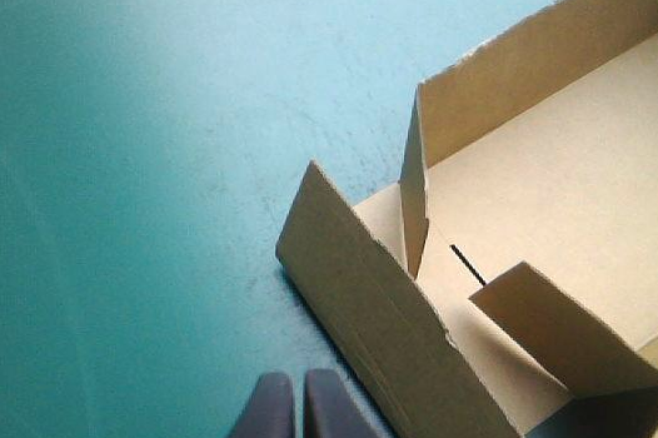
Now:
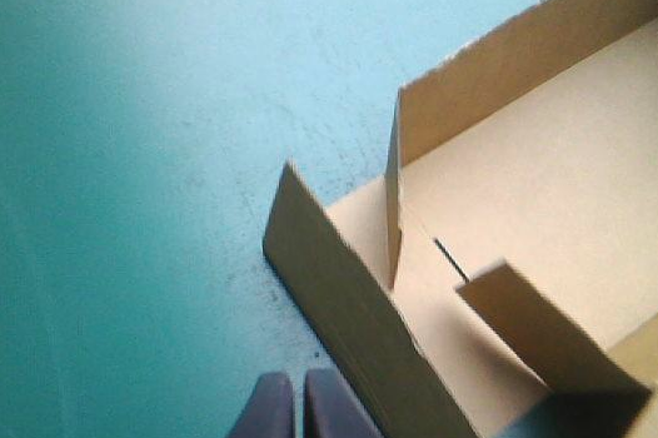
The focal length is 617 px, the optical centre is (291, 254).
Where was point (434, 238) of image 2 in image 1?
[452, 245]
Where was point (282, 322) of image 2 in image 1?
[302, 326]
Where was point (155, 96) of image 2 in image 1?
[178, 104]
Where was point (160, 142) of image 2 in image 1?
[183, 148]
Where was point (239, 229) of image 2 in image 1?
[260, 234]
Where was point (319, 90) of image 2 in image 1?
[340, 97]
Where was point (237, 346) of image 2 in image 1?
[258, 350]
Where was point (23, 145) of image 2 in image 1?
[49, 152]
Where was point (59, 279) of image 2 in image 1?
[84, 283]
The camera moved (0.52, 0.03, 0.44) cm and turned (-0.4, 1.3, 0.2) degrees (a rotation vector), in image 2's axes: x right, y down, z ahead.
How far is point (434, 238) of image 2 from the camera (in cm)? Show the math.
In image 1: (452, 245)
Lens distortion: small
Corrected for the turn = (452, 245) rotated by (0.4, -1.3, -0.2) degrees = (437, 240)
Disparity in x = 437 - 434 = 3 px, too small to triangulate
Depth by eye ≈ 44.0 cm
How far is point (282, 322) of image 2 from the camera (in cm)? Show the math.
In image 1: (302, 326)
Lens distortion: small
Corrected for the turn = (302, 326) rotated by (0.4, -1.3, -0.2) degrees = (288, 322)
Disparity in x = 288 - 282 = 6 px, too small to triangulate
Depth by eye ≈ 42.4 cm
